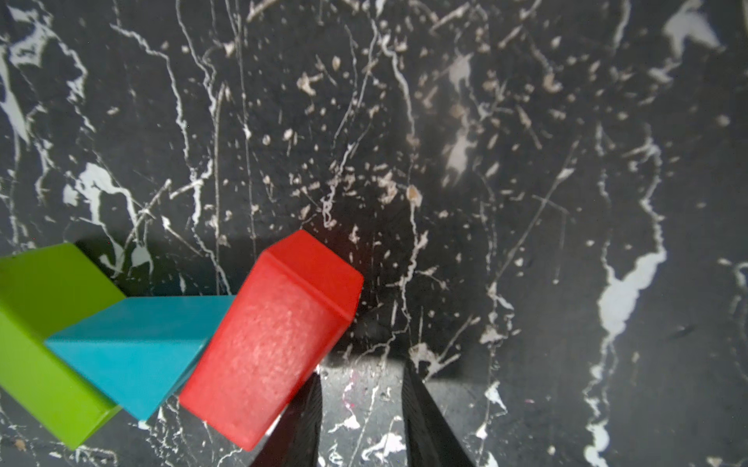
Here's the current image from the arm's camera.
Specify the displacement of the fingertips to the green block at (55, 289), resolved along the gripper's left-right, up-down and forward-back axes.
=> left 11.6 cm, then up 3.0 cm, then forward 1.3 cm
Horizontal and vertical move so the jaws point at the red block at (289, 316)?
=> left 2.5 cm, then up 3.9 cm
What's the distance from my viewpoint to the red block at (289, 316)?
=> approximately 7.0 cm
